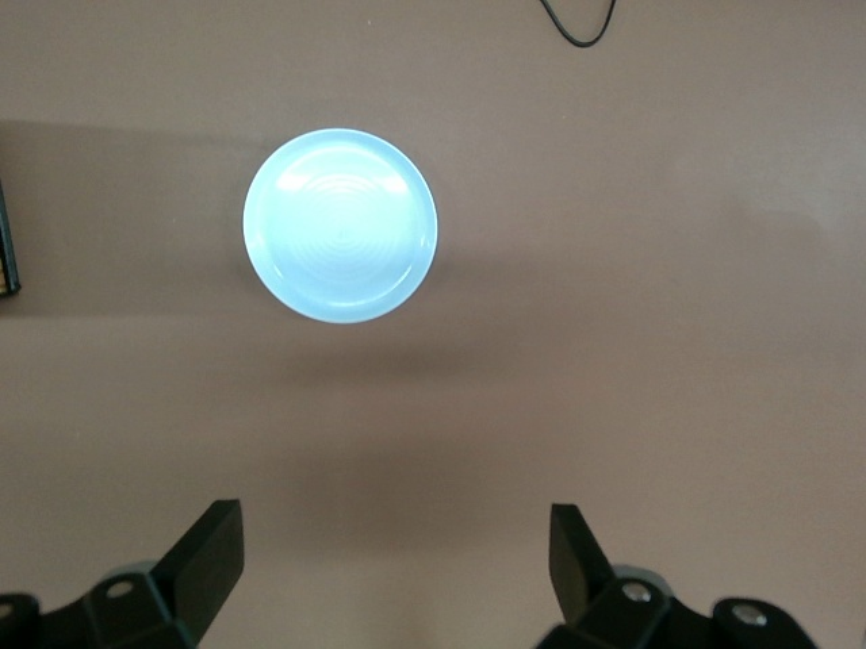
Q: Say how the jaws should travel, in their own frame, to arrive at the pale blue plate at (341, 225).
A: It needs 3.1 inches to the left, 4.7 inches up and 14.7 inches forward.
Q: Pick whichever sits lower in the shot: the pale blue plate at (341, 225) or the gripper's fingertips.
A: The gripper's fingertips are lower in the shot.
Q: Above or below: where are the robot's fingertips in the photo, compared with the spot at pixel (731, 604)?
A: The robot's fingertips appear above the spot at pixel (731, 604) in the photo.
